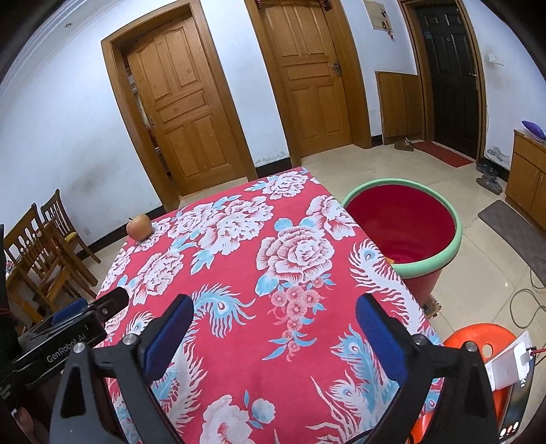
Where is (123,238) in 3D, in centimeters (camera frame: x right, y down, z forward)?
(-165.1, 0.9, 188.2)

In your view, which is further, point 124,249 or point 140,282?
point 124,249

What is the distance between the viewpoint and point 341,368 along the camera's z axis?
161 mm

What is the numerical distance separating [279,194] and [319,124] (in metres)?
1.99

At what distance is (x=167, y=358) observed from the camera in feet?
0.24

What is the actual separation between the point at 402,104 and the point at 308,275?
2.60m

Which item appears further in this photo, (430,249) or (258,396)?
(430,249)

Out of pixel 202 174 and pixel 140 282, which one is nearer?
pixel 140 282

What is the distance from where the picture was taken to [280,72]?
157.5 centimetres

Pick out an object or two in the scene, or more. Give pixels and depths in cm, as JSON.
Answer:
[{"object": "red bin", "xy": [406, 226], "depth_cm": 42.6}]

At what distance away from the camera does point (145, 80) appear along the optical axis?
4.411ft

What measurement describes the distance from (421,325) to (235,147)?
2.08 metres

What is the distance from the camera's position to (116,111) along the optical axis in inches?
47.35

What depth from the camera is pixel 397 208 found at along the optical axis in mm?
414

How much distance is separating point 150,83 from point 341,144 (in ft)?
7.26

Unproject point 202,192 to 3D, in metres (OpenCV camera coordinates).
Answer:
(-0.759, -0.485, 2.126)

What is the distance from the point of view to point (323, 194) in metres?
0.41

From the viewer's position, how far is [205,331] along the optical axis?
0.23 meters
